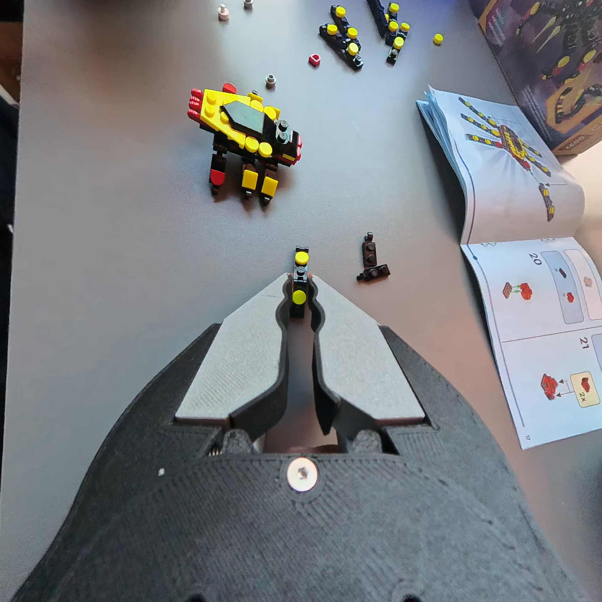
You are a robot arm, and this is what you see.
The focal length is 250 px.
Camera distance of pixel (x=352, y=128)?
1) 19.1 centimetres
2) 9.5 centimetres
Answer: 1)
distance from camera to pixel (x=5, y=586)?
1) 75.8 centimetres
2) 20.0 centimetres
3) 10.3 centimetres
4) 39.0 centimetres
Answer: 3)
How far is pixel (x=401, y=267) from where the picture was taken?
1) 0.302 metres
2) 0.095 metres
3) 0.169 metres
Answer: 3)
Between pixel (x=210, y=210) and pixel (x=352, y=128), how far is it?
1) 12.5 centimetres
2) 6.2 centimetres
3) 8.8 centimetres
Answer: 1)
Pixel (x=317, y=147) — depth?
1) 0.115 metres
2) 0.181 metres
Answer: 2)
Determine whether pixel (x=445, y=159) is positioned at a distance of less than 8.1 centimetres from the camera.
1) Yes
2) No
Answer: 2)
